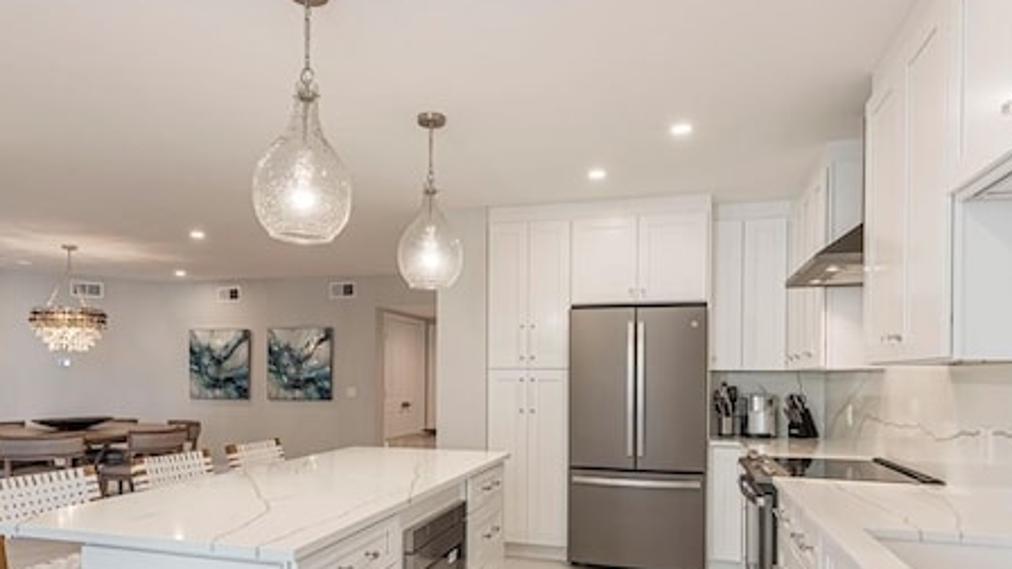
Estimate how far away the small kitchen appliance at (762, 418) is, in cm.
462.5
